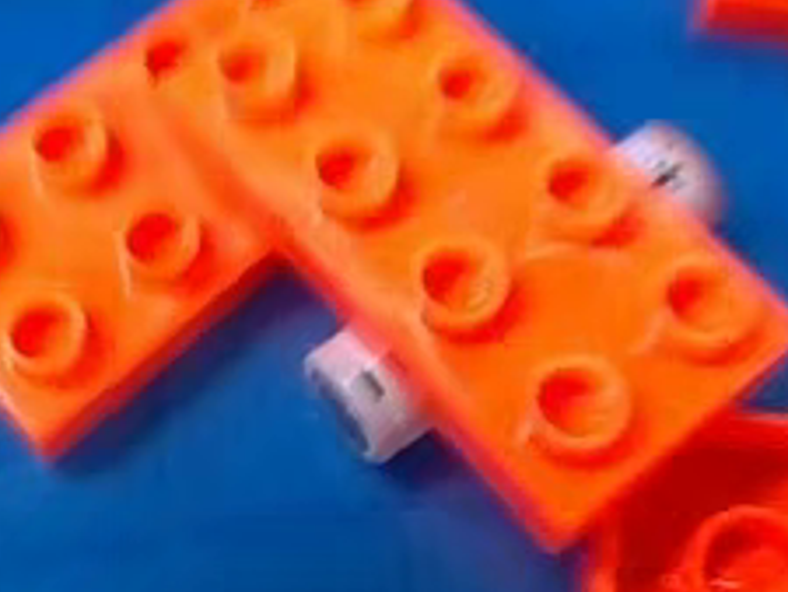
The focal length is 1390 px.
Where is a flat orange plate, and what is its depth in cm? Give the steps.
Pixel: (418, 215)
Edge pixels: (342, 306), (565, 99)
Apparent size = sqrt((565 - 342)^2 + (306 - 99)^2) = 304 px
True size ≈ 3.4 cm
Depth = focal length * true size / apparent size = 1390 * 3.4 / 304 = 15.5 cm
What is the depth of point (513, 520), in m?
0.147
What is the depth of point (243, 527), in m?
0.148
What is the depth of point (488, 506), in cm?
14.8
